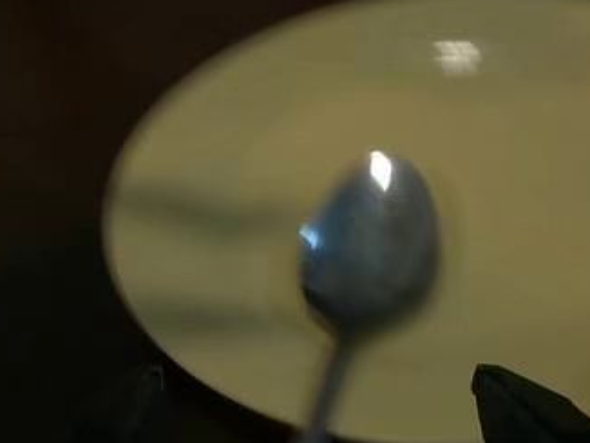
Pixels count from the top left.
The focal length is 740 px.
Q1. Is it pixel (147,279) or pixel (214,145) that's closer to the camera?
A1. pixel (147,279)

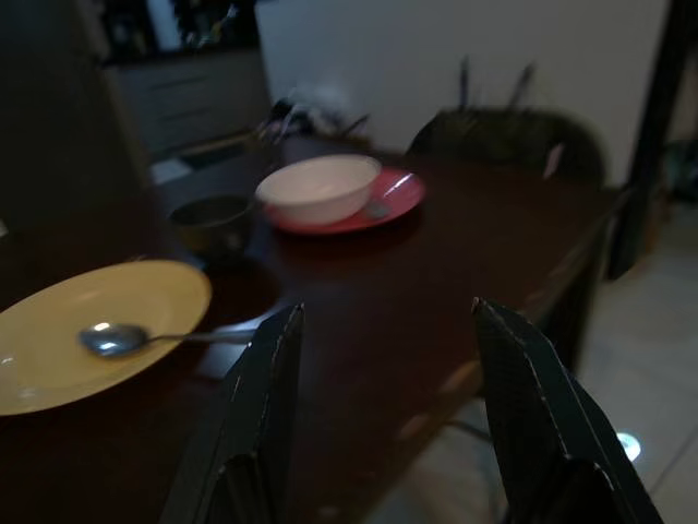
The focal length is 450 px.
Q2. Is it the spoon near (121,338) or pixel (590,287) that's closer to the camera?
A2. spoon near (121,338)

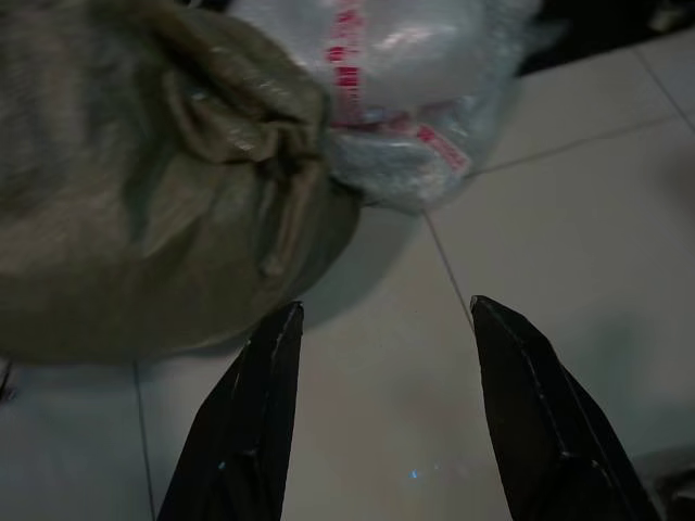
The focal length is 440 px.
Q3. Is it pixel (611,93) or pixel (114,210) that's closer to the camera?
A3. pixel (114,210)

